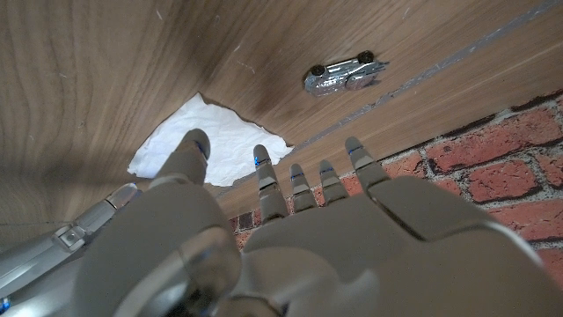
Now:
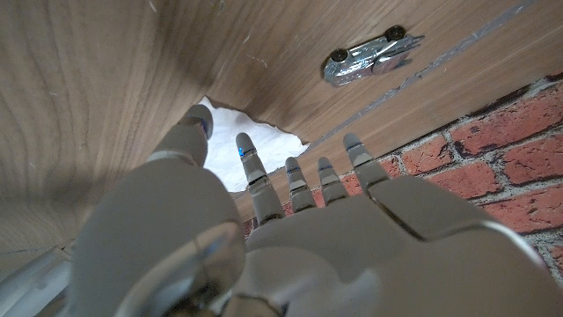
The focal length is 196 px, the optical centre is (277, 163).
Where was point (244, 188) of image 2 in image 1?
[231, 183]
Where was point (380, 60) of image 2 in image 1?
[352, 78]
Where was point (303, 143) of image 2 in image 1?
[287, 145]
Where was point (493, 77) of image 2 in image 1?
[460, 104]
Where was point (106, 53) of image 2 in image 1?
[115, 47]
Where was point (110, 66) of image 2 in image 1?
[116, 58]
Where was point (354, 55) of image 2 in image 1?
[331, 71]
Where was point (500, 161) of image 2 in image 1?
[467, 180]
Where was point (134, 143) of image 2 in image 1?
[129, 127]
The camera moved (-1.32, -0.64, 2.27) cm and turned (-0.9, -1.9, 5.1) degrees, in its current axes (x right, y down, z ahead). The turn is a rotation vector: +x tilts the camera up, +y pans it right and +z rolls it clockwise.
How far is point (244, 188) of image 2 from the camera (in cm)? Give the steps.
Same point in image 1: (231, 183)
Lens distortion: small
With the camera's turn undone = (231, 183) rotated by (0.9, 1.9, -5.1) degrees = (240, 183)
Shift in y = 183 - 188 = -5 px, too small to triangulate
Depth by eye: about 40.8 cm
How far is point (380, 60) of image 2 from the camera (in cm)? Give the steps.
Same point in image 1: (352, 78)
Lens distortion: small, but non-square pixels can throw off triangulation
Depth by eye: about 15.7 cm
